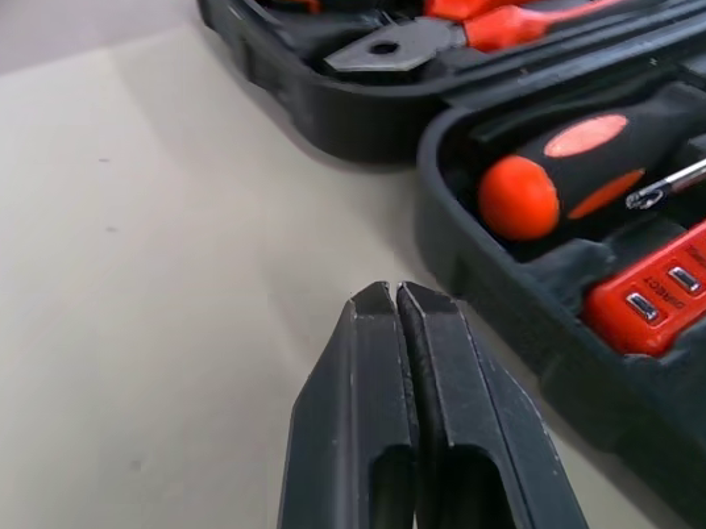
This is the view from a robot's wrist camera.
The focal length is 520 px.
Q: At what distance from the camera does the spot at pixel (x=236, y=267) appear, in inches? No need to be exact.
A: 5 in.
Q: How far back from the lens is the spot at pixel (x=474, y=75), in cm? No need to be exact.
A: 15 cm.
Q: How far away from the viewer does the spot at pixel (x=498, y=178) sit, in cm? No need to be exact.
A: 13 cm.
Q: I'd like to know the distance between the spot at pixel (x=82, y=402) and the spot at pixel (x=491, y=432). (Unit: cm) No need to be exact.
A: 9 cm.
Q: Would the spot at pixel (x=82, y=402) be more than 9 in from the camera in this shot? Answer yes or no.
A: No.
